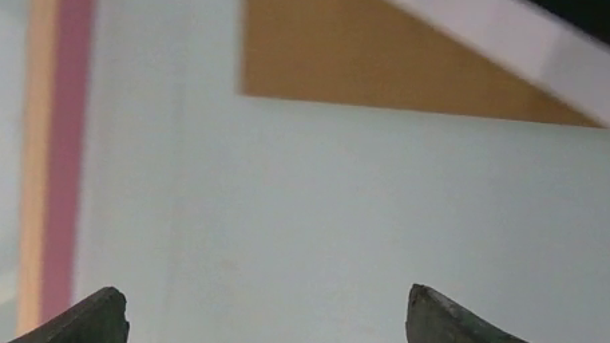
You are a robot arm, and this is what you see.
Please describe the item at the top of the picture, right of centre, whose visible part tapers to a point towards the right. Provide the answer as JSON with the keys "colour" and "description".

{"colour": "brown", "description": "flat piece with a straight lower edge"}

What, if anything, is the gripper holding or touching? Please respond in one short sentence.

The gripper does not appear to be holding anything.

is the brown backing board seen at <365, 55> left of the jaws
True or false?

false

After a 0.034 metres push forward along its pointing axis, is the end effector still shy of the brown backing board seen at <365, 55>? True or false?

true

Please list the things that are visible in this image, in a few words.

Pale surface, brown flat piece, coloured strips, dark gripper fingers

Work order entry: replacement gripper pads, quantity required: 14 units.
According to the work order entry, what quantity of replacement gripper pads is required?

14 units

